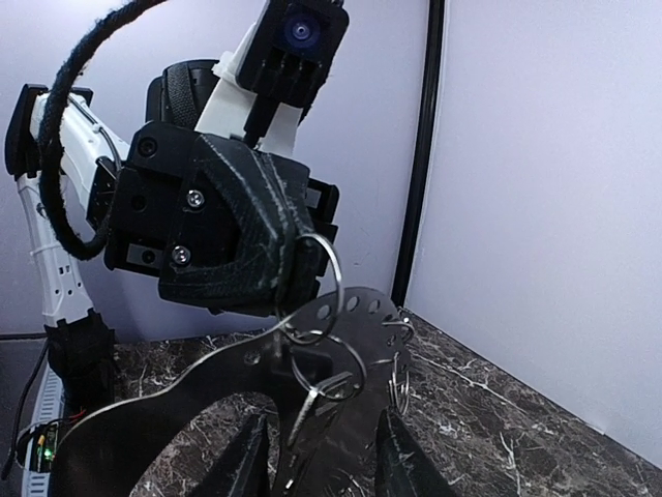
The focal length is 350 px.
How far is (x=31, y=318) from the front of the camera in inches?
20.85

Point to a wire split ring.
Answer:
[333,260]

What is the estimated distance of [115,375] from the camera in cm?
49.6

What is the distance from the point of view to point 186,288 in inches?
4.51

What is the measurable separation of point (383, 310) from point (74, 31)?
68.1cm

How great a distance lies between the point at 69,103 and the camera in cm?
29.3

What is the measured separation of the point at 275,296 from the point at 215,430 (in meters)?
0.45

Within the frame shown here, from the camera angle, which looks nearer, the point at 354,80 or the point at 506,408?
the point at 506,408

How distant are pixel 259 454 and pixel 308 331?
36 millimetres

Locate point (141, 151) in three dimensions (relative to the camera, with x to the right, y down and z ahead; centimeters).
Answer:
(-7.1, -3.8, 12.4)

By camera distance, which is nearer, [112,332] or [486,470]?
[486,470]

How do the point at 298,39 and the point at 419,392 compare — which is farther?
the point at 419,392

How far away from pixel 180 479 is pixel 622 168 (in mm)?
811

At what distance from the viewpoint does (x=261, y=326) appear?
29.89 inches

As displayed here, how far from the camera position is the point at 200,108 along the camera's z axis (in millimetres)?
192

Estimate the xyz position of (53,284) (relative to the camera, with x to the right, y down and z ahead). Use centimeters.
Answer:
(-33.0, 4.2, 35.0)

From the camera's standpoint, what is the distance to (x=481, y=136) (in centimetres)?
71.9

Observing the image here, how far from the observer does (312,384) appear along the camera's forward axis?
0.256 ft
